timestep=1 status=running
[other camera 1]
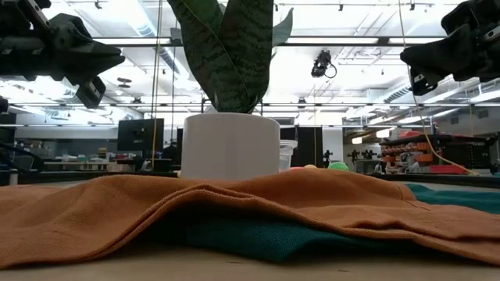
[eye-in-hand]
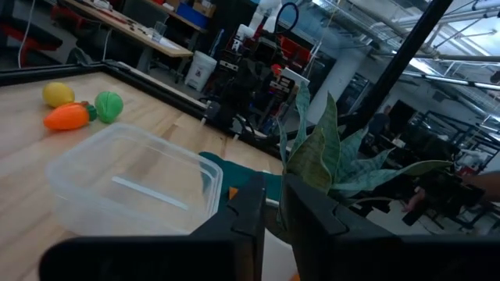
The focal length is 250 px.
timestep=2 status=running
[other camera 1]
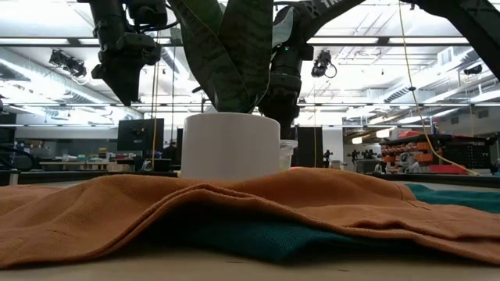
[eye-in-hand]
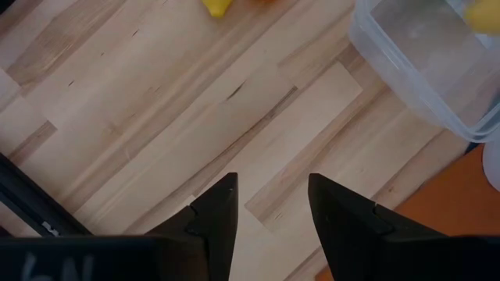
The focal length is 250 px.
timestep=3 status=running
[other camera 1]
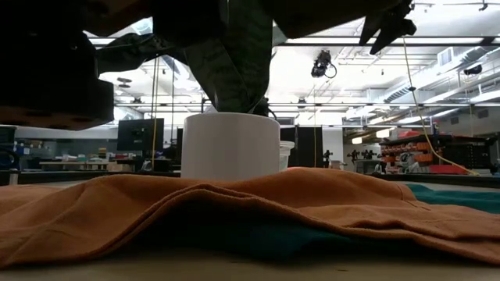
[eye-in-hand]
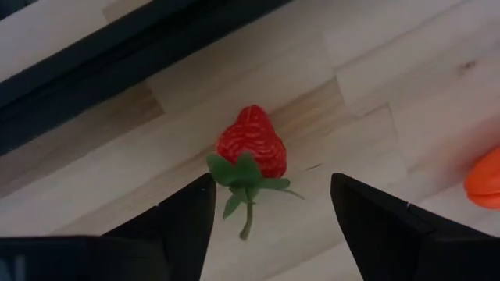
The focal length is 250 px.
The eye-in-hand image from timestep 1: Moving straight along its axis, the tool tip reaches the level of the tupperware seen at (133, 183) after 22.8 centimetres.
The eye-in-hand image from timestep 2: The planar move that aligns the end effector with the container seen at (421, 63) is 17.1 centimetres right and 4.4 centimetres up.
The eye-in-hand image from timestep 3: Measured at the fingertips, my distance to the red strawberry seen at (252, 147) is 2.5 centimetres.
